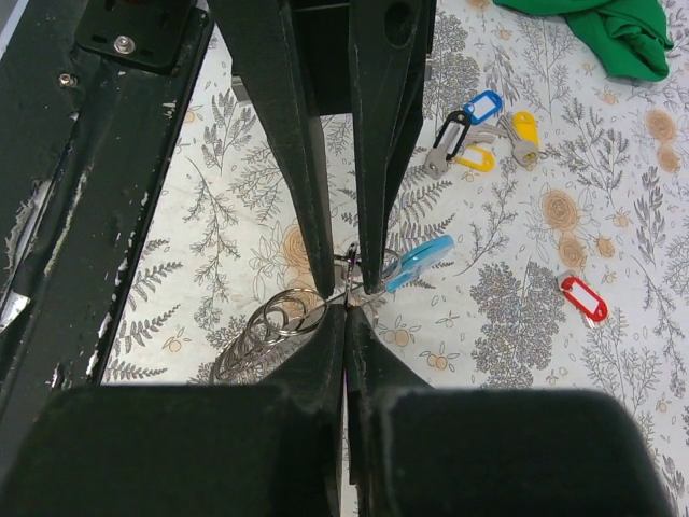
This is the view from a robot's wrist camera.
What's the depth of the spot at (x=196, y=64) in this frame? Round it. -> approx. 0.34 meters
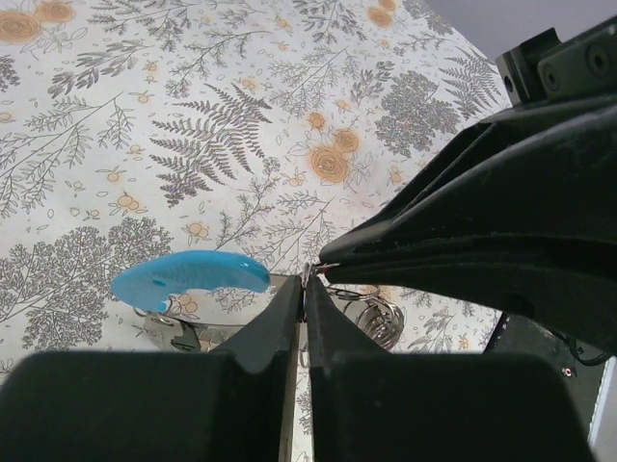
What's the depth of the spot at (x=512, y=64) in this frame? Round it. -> approx. 0.12 meters
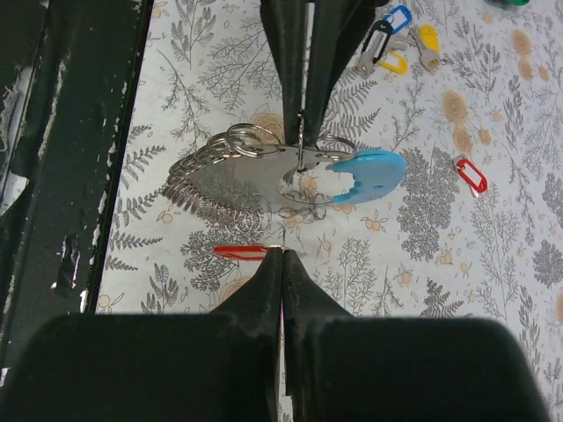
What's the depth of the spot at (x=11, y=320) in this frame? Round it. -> approx. 0.22 meters
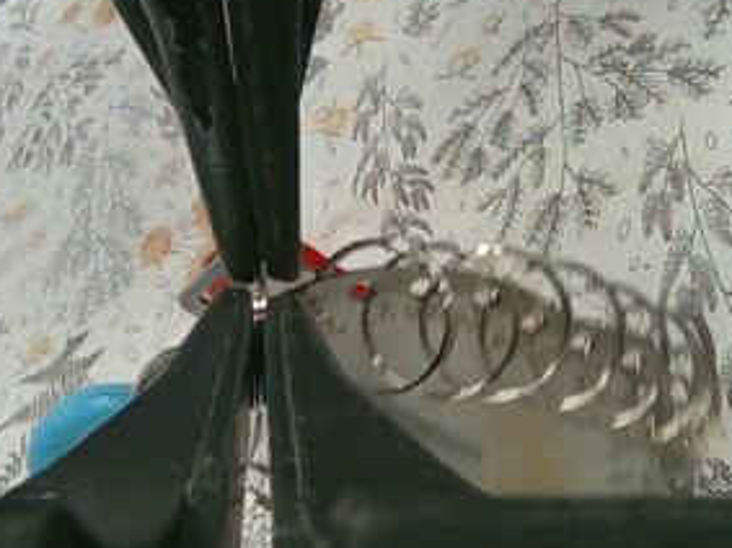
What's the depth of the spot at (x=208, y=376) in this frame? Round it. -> approx. 0.11 meters
